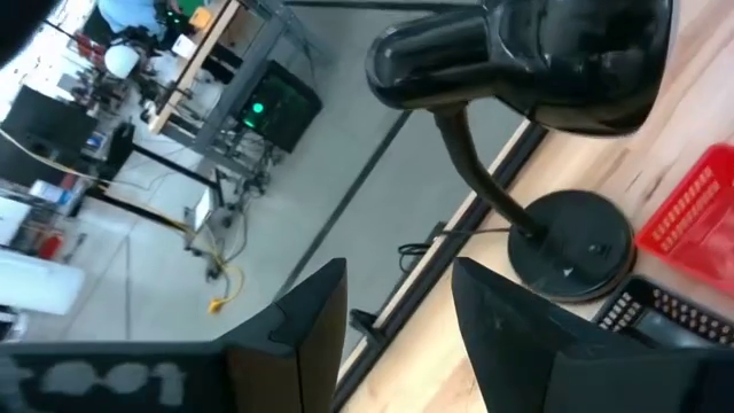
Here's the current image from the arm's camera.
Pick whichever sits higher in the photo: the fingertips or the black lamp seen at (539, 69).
the black lamp seen at (539, 69)
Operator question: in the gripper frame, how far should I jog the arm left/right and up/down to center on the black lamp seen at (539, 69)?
0.086 m right and 0.059 m up
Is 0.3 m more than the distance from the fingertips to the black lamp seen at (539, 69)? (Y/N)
Y
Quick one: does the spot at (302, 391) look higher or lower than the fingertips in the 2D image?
lower
